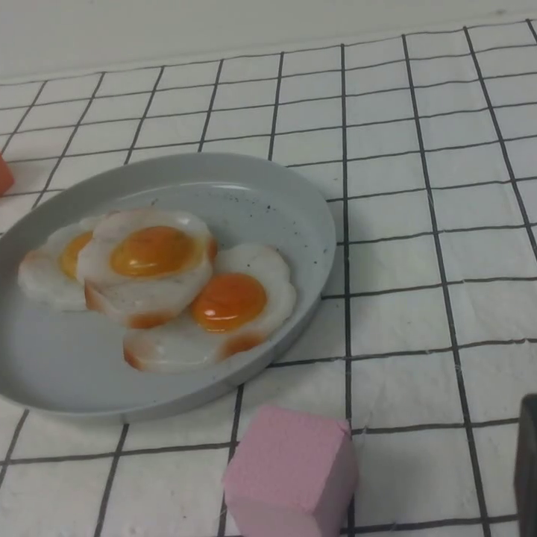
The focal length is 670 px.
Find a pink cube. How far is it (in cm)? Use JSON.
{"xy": [291, 466], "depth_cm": 22.7}
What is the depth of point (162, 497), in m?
0.263
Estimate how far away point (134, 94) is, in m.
0.512
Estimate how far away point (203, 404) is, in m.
0.293
